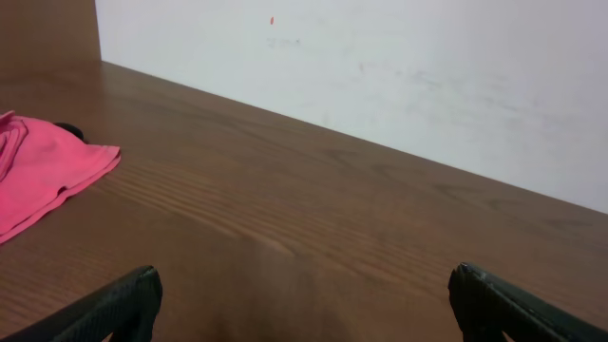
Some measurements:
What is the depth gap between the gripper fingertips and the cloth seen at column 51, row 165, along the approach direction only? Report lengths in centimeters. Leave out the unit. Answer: 23.9
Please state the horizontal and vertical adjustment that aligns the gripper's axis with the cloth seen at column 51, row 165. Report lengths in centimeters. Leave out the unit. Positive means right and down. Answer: (-28.6, 7.3)
